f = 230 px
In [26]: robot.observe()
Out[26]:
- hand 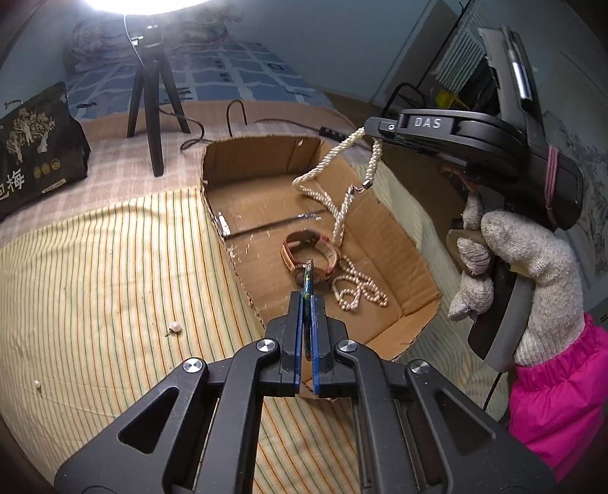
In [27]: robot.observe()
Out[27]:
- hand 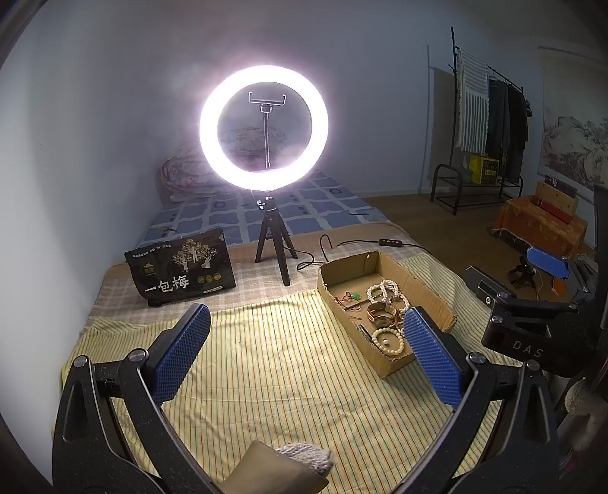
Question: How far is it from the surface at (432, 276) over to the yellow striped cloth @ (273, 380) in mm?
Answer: 442

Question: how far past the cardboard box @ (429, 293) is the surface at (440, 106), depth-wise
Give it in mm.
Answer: 1363

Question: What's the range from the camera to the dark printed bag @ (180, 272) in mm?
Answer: 463

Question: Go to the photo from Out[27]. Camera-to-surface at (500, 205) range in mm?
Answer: 1937

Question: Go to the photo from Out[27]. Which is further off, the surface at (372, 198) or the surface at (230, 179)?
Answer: surface at (372, 198)

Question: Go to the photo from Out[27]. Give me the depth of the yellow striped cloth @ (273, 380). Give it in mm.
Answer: 324

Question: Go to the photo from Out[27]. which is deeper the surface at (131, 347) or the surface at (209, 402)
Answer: surface at (131, 347)

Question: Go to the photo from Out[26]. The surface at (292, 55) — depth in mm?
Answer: 1264

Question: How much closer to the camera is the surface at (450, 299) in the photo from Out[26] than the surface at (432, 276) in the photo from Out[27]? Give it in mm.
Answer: 225

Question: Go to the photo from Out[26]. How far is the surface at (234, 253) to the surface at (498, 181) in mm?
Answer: 226

